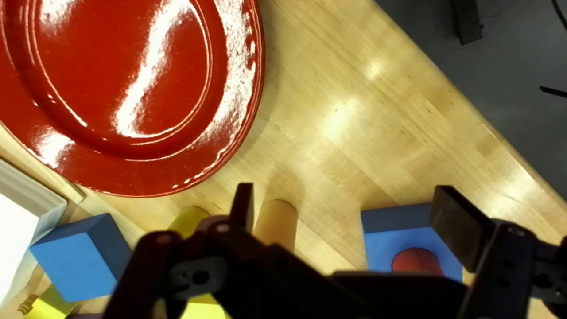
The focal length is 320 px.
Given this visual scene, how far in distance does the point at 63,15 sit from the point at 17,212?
192 millimetres

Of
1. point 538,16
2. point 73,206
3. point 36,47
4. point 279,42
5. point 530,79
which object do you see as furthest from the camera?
point 530,79

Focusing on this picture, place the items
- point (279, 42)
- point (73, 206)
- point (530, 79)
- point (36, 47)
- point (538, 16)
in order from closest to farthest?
1. point (279, 42)
2. point (36, 47)
3. point (73, 206)
4. point (538, 16)
5. point (530, 79)

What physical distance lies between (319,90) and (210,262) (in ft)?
0.628

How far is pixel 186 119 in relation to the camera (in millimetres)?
288

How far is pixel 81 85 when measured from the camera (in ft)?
0.955

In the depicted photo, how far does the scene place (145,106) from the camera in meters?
0.291

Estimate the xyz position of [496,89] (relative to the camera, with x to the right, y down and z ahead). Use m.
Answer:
(0.681, -0.226, 1.043)

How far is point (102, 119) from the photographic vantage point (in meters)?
0.301

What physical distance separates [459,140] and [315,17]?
0.509 ft

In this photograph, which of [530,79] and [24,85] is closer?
[24,85]

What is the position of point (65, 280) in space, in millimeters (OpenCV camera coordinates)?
(-226, 125, 336)

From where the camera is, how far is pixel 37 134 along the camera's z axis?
298mm

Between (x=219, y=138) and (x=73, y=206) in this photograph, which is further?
(x=73, y=206)

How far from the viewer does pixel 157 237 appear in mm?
104

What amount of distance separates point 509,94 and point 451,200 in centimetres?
113.3

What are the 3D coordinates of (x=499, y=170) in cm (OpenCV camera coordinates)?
(18.3, 0.9, 27.6)

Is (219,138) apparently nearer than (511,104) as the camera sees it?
Yes

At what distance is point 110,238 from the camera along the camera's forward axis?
335 mm

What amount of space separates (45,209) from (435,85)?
0.378 metres

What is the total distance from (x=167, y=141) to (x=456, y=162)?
0.255 m

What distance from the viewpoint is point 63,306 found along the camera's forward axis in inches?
14.22

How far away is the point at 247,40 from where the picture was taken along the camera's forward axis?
0.797 feet
